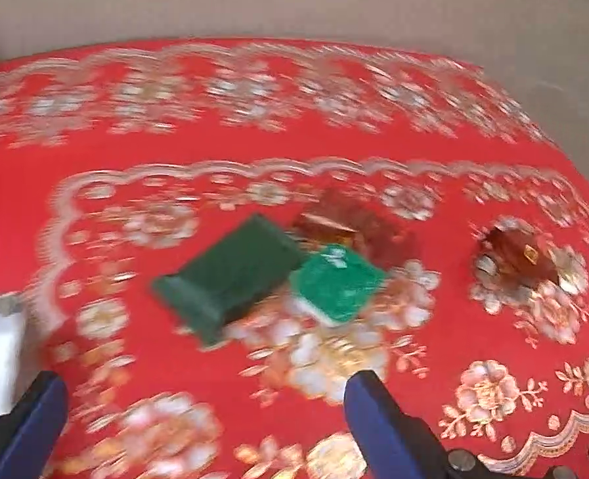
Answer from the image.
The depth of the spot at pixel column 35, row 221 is 25 cm.
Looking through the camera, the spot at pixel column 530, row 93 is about 72 cm away.
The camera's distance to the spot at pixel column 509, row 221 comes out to 35 cm.
